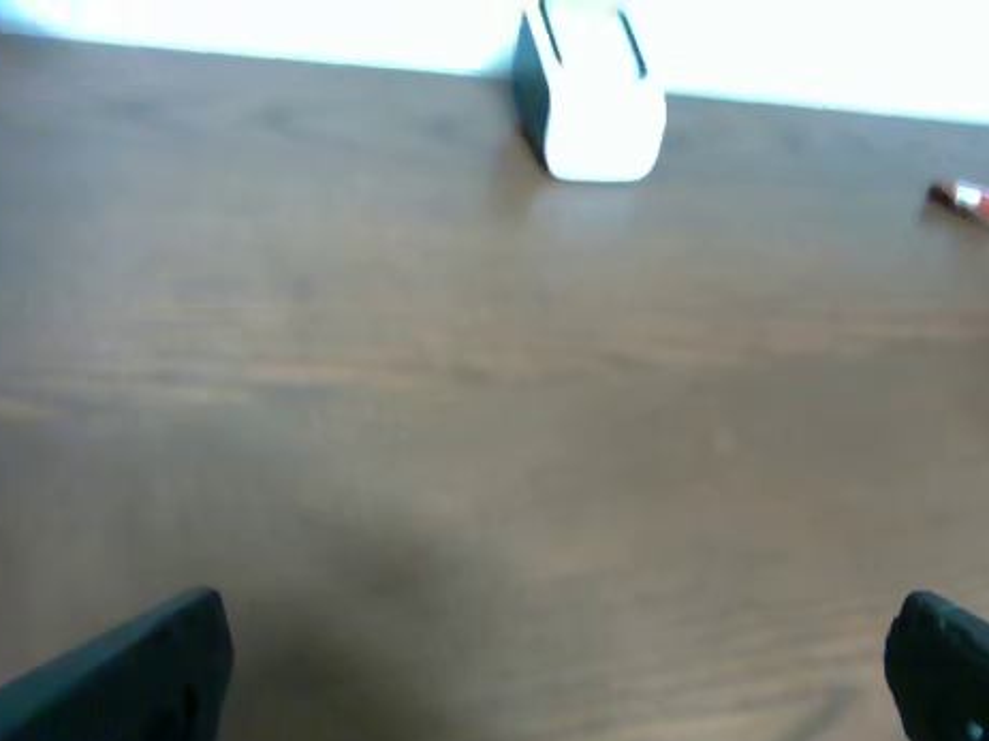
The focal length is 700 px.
required lateral move for the scanner = right
the scanner vertical displacement from TCP boresight, wrist camera = up: 3.6 centimeters
